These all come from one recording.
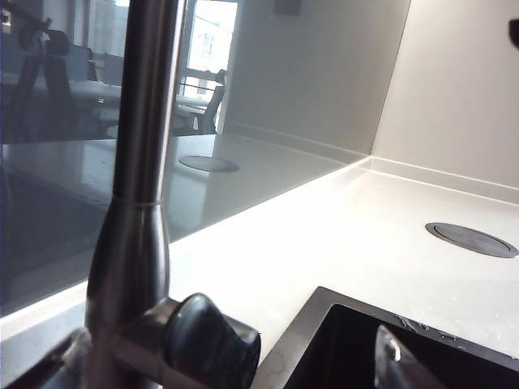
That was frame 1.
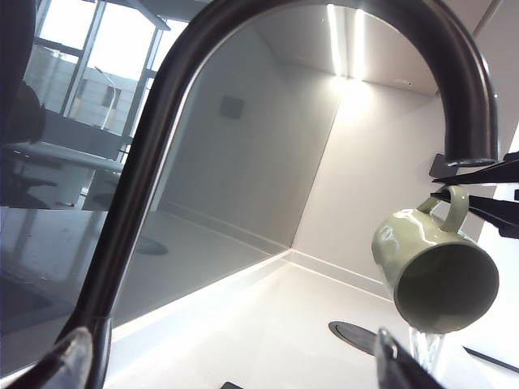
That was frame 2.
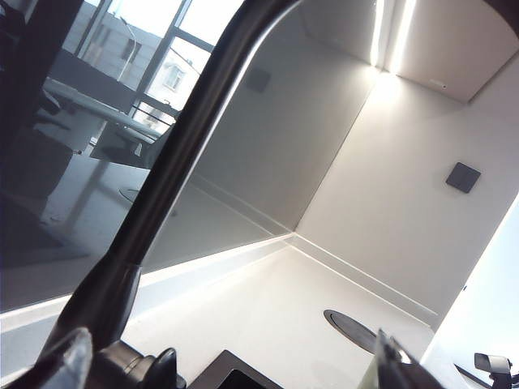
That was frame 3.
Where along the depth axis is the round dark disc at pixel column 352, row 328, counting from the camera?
82.0 cm.
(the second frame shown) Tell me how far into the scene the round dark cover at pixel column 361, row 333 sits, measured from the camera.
82.3 cm.
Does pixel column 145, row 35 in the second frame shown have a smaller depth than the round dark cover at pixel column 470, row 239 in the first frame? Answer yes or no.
Yes.
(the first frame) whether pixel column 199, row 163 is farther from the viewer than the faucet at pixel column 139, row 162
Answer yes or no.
Yes.
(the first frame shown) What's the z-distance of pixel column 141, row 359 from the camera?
18.0 cm.
